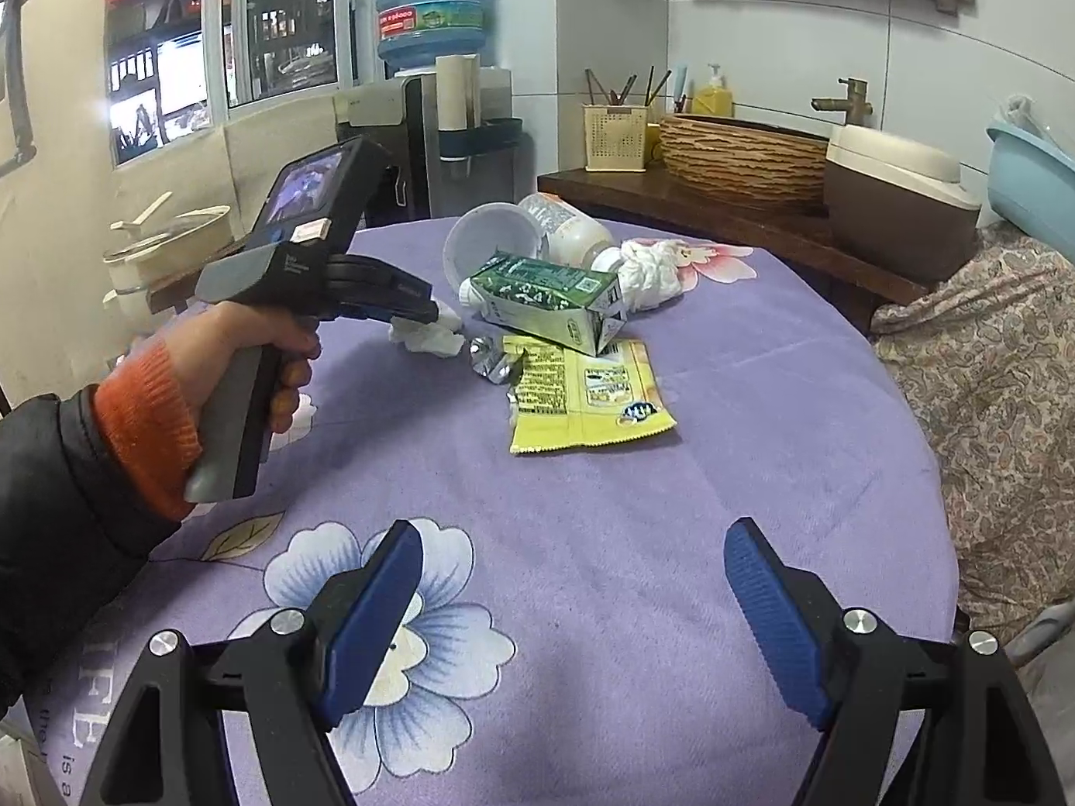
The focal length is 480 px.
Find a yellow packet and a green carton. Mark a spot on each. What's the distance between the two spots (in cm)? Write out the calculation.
Yellow packet: pixel (573, 400), depth ≈ 29.7 cm
Green carton: pixel (565, 305), depth ≈ 31.2 cm
Offset in the image plane ≈ 6.3 cm
Depth offset = 31.2 - 29.7 = 1.5 cm
Distance = sqrt(offset in the image plane^2 + depth offset^2) = sqrt(6.3^2 + 1.5^2) = 6.5 cm
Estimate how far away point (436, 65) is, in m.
0.76
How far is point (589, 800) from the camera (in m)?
0.13
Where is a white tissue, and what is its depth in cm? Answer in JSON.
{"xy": [647, 270], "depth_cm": 37.4}
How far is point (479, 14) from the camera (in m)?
0.83
